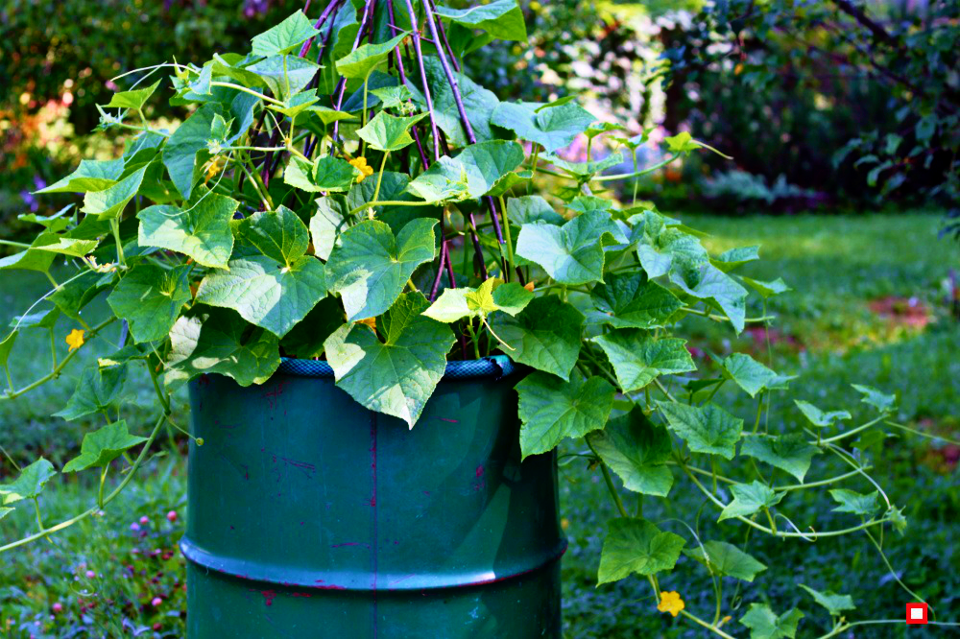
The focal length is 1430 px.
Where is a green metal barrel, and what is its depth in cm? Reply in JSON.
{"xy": [368, 512], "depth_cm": 217.3}
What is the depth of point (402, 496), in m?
2.18
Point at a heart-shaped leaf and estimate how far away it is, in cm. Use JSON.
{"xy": [103, 447], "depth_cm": 231.2}
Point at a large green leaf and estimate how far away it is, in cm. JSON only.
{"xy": [267, 290], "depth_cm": 210.4}
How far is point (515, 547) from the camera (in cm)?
227.1
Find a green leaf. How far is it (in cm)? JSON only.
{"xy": [392, 359], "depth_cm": 213.3}
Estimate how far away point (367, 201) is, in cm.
223.5
